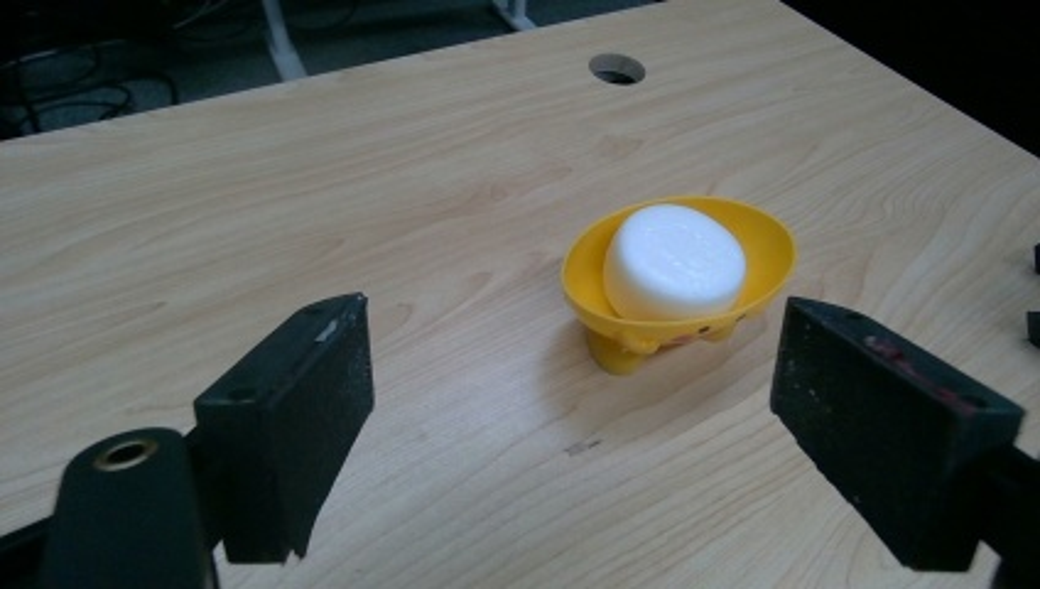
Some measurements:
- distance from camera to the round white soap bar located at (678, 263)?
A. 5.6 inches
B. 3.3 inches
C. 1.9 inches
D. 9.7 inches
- D
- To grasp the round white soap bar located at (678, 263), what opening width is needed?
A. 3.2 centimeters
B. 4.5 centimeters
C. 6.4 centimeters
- C
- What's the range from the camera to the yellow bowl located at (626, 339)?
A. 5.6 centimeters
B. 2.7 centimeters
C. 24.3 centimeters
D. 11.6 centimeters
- C
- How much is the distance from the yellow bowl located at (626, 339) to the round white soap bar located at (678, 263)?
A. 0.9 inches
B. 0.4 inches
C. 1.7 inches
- C
